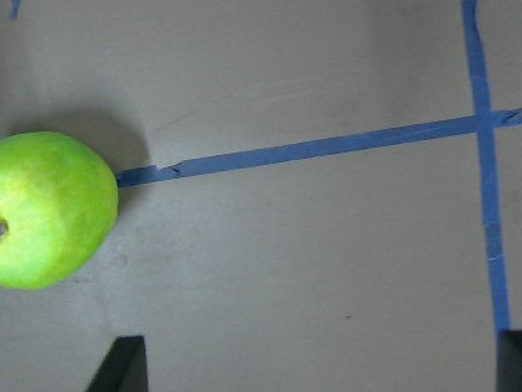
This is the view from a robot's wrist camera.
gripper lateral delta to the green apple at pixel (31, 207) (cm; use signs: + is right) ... -12.6
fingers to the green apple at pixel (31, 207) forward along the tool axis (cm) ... 11.2
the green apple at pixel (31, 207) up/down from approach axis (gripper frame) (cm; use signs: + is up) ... 1.3
